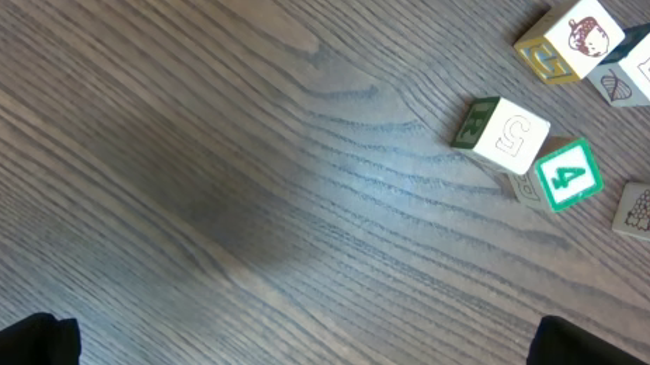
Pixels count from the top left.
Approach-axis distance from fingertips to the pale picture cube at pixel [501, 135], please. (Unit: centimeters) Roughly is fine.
14
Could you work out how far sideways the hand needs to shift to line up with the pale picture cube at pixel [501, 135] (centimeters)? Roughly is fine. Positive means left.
-11
